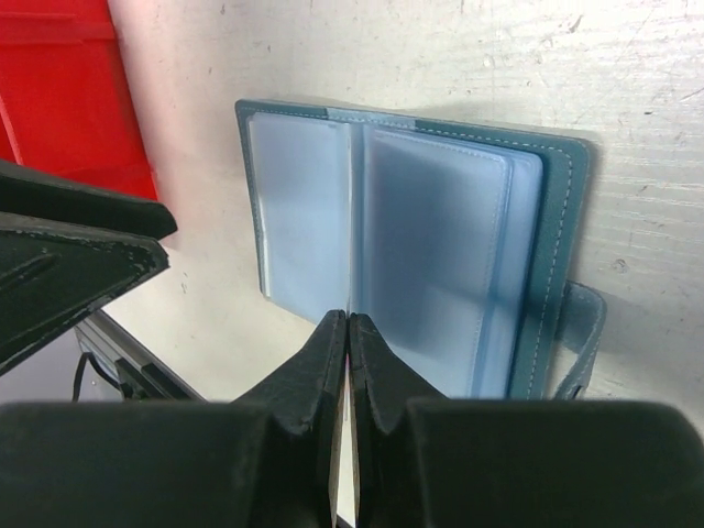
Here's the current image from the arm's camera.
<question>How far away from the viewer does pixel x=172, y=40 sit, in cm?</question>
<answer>26.7</answer>
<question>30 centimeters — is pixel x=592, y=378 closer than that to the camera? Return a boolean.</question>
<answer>true</answer>
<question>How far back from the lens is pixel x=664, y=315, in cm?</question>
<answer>12.6</answer>
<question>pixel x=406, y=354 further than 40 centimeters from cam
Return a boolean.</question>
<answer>false</answer>
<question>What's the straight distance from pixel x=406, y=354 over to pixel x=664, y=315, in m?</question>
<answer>0.093</answer>
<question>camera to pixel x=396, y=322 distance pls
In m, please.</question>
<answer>0.192</answer>
